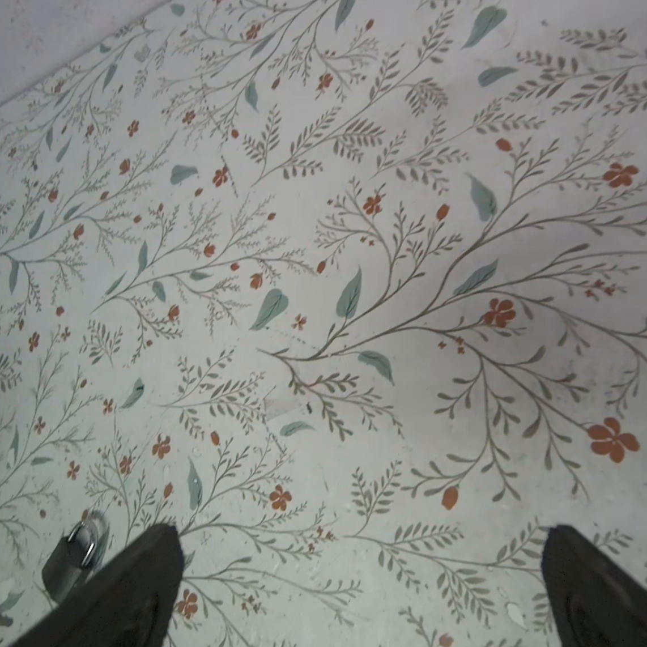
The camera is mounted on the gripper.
the dark padlock at pixel (67, 570) forward distance from tips along the approach axis	10.6 centimetres
Wrist-cam up/down from the tool axis toward the dark padlock at pixel (67, 570)	down
the dark padlock at pixel (67, 570) lateral side relative to the gripper	left
